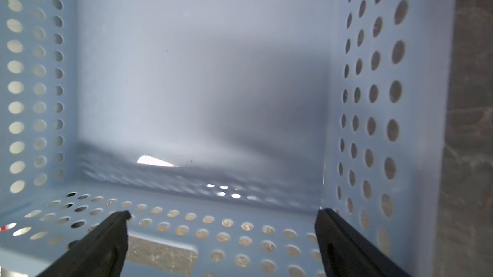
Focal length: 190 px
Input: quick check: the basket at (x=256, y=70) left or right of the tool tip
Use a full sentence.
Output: From the hand's current position, the basket is to the right.
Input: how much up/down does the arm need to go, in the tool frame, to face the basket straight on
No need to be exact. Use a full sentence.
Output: The up/down move of the end effector in its own frame that lines it up with the basket is 5 centimetres up.
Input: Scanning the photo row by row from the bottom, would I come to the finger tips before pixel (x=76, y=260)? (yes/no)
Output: No.
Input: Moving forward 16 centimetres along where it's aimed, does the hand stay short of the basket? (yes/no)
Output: no
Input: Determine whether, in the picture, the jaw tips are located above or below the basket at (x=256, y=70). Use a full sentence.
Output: The jaw tips appear below the basket at (x=256, y=70) in the picture.
